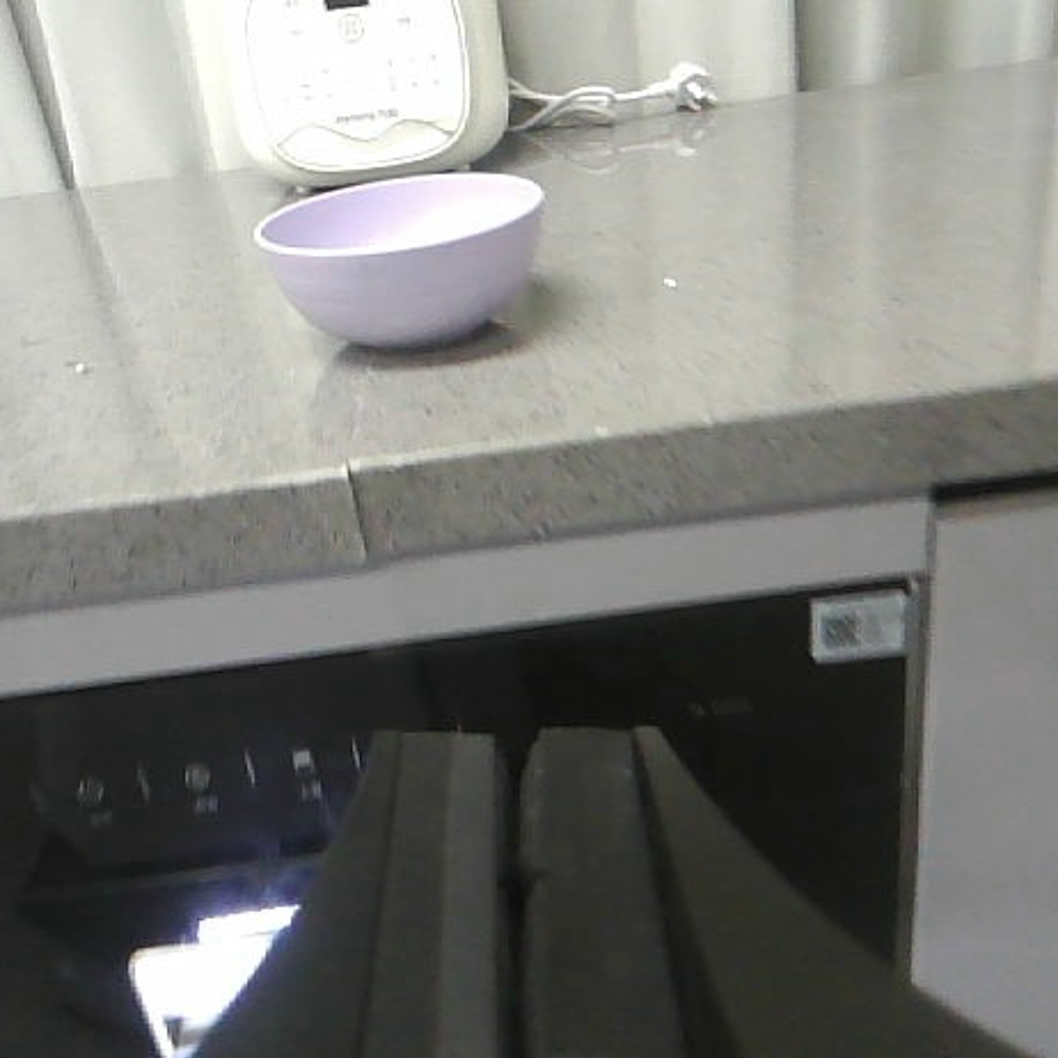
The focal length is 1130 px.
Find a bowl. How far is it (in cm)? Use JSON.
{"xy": [411, 262], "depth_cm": 47.4}
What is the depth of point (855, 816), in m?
0.532
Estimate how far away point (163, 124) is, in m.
0.989
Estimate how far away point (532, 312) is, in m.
0.557
